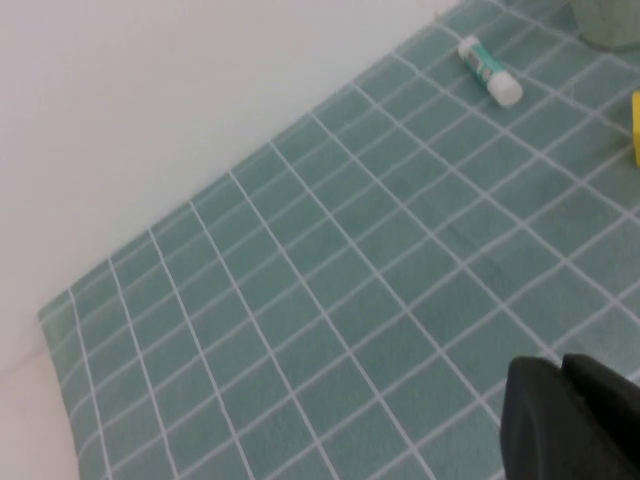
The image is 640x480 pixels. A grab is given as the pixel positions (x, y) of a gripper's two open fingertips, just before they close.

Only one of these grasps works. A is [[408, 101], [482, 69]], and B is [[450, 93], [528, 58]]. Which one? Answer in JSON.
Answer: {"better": "B", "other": "finger_hits_object"}

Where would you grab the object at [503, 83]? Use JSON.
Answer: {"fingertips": [[465, 87], [510, 62]]}

